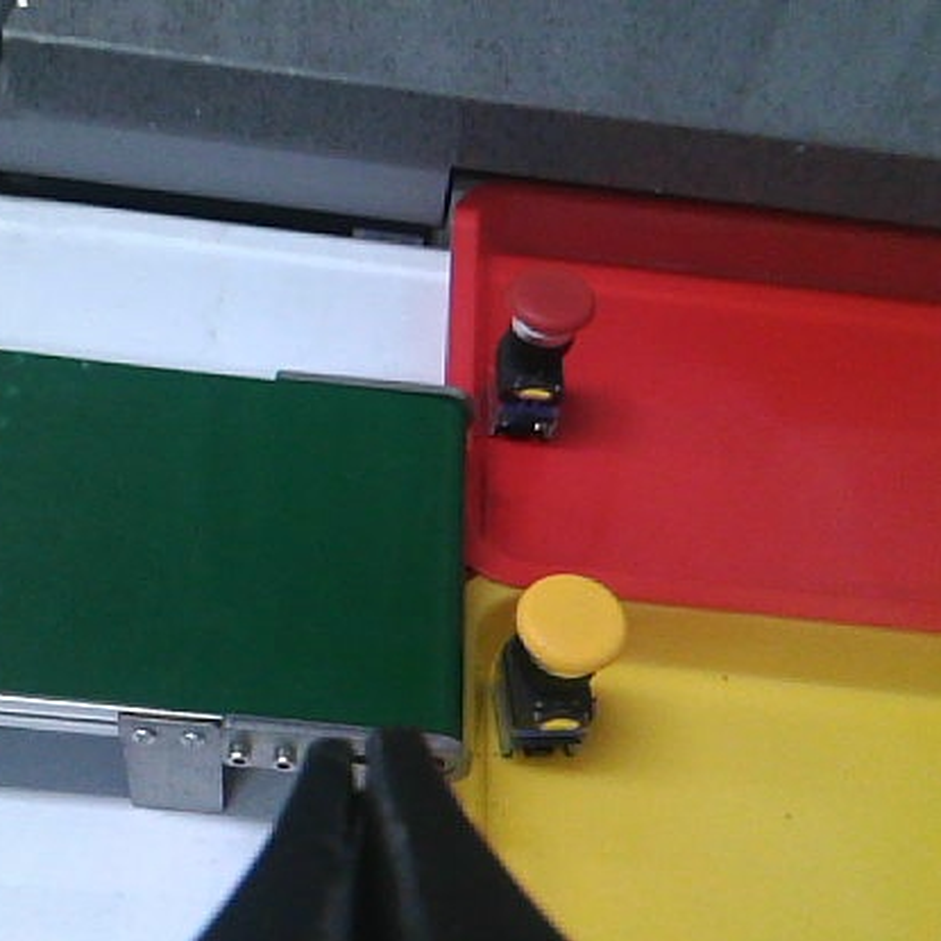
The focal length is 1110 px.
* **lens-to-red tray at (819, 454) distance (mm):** 532
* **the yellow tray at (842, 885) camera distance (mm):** 406
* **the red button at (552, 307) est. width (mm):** 34
